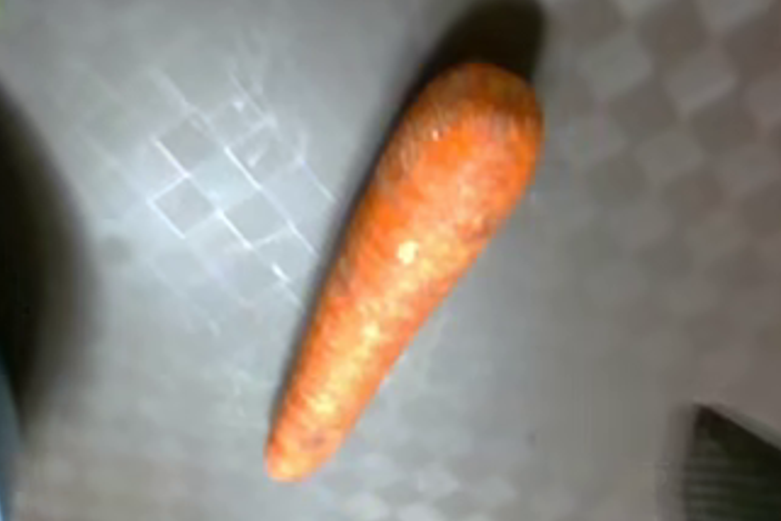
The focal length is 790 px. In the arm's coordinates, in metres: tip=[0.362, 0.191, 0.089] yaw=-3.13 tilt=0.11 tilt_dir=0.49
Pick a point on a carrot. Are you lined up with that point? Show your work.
Carrot: at (461, 154)
Going straight down, the gripper lands at: (337, 142)
Error right in the picture ≈ 0.025 m
Error up in the picture ≈ 0.012 m
Picture right, in the arm's axes = (cos(yaw), sin(yaw)) = (cos(-3.13), sin(-3.13)) = (-1.000, -0.012)
Picture up, in the arm's axes = (-sin(yaw), cos(yaw)) = (0.012, -1.000)
Move = error right * picture right + error up * picture up = 0.025 * (-1.000, -0.012) + 0.012 * (0.012, -1.000) = (-0.025, -0.012) m
Goal = tip + move = (0.362, 0.191) + (-0.025, -0.012) = (0.337, 0.179) m
Distance to move = sqrt((-0.025)^2 + (-0.012)^2) = 0.028 m
Lined up (within 0.02 m)? 0.028 >= 0.02, so no
